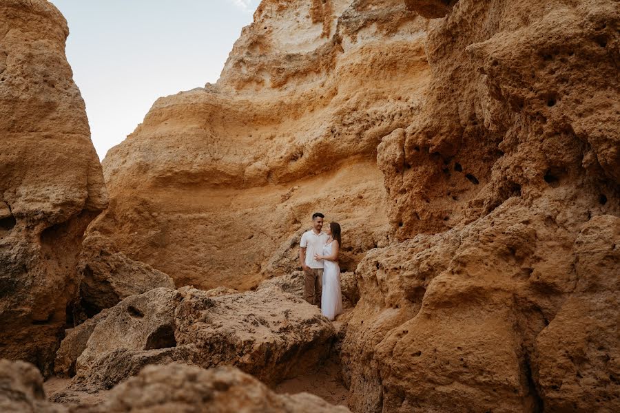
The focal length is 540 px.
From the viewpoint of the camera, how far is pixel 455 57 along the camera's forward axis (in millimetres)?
5316

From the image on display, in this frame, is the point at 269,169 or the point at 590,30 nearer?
the point at 590,30

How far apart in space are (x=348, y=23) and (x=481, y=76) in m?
6.62

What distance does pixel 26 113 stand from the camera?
6.25m

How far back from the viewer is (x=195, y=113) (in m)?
11.0

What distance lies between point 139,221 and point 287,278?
12.3 ft

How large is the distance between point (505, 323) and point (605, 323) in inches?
18.6

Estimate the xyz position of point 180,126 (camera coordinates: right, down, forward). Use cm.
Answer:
(-261, -160, 1085)

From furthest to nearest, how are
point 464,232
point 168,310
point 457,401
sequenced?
point 168,310 → point 464,232 → point 457,401

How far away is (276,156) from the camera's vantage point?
34.1 feet

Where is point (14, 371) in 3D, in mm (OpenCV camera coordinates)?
(-845, 471, 1544)

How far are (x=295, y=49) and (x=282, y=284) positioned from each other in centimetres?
777

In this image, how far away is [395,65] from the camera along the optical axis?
393 inches

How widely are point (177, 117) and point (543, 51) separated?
8757 millimetres

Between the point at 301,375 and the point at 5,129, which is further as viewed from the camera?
the point at 5,129

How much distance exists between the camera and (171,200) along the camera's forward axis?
998 cm

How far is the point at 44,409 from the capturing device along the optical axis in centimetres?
145

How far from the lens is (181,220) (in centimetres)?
978

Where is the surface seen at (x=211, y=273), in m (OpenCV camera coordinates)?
(-1.71, 1.16, 9.36)

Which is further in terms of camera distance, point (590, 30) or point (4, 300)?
point (4, 300)

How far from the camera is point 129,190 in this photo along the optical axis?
1004 cm

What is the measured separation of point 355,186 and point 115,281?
4053 mm

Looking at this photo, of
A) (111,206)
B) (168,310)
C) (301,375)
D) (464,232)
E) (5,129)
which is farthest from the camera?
(111,206)
